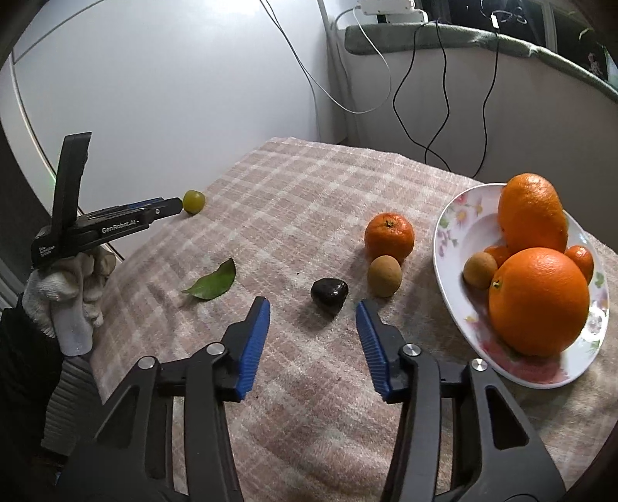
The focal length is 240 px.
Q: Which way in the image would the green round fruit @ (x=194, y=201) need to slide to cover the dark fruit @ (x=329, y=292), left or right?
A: right
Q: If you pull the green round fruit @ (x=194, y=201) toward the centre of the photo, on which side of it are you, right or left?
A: right
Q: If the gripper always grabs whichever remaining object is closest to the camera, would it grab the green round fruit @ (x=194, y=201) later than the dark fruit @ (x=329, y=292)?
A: yes
